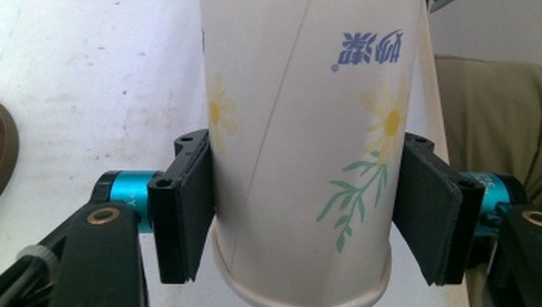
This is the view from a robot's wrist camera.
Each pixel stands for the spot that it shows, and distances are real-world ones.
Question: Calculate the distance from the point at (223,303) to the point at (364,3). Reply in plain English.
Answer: Just about 6.4 inches.

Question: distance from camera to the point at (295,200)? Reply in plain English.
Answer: 3.2 inches or so.

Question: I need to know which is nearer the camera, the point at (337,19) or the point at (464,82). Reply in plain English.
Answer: the point at (337,19)

